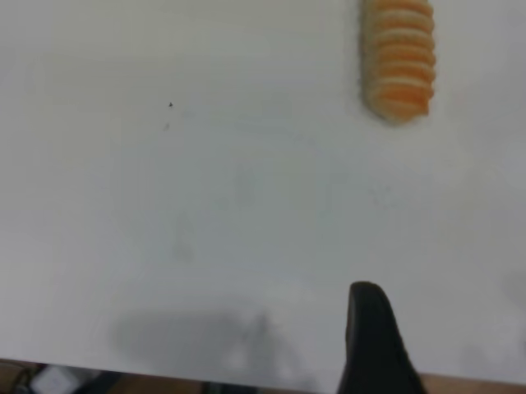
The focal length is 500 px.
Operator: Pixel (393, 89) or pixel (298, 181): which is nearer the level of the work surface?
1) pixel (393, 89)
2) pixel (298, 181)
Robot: 2)
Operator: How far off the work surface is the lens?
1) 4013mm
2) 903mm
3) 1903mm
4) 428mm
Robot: 4)
